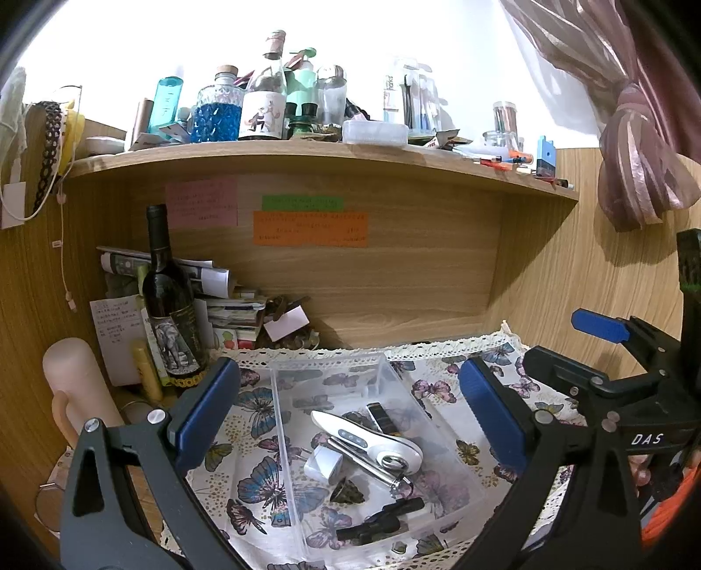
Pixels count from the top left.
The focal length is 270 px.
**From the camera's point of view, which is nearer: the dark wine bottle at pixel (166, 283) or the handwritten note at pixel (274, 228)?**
the dark wine bottle

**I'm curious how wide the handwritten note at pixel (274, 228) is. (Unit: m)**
around 0.058 m

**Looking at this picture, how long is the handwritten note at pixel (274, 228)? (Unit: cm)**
around 20.5 cm

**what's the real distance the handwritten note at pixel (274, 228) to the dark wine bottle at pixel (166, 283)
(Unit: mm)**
around 223 mm

